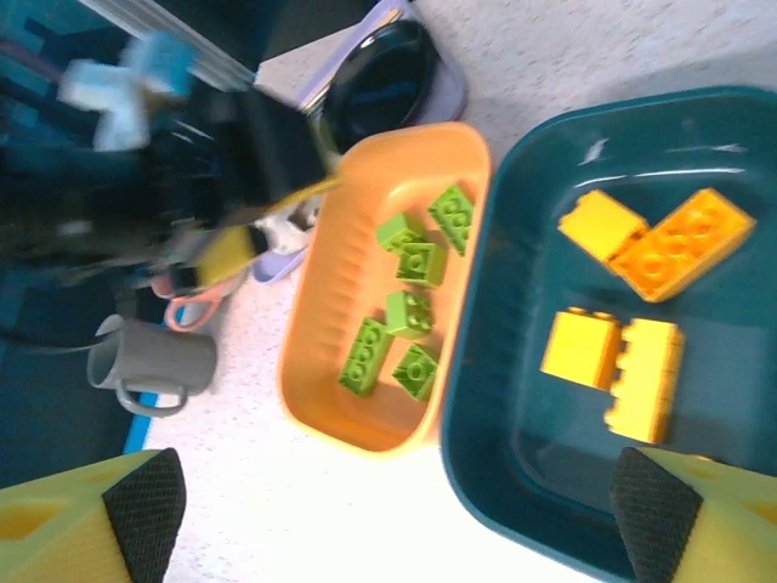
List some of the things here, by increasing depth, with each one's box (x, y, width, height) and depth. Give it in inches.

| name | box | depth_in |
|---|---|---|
| orange toy brick | [605, 318, 79, 125] | 9.8 |
| orange toy brick | [612, 188, 143, 114] | 10.2 |
| orange toy brick | [540, 307, 80, 83] | 10.8 |
| orange toy brick | [558, 189, 92, 79] | 11.2 |
| dark teal plastic bin | [442, 87, 335, 494] | 12.1 |
| green toy brick | [392, 344, 46, 57] | 14.2 |
| green toy brick | [386, 290, 47, 49] | 14.3 |
| green toy brick | [396, 243, 51, 44] | 15.0 |
| green toy brick | [376, 213, 49, 40] | 15.2 |
| green toy brick | [429, 186, 44, 70] | 15.4 |
| green toy brick | [339, 317, 53, 80] | 16.2 |
| orange plastic bin | [279, 123, 213, 334] | 17.1 |
| black bowl | [322, 19, 117, 134] | 19.0 |
| gray mug | [87, 315, 130, 103] | 19.6 |

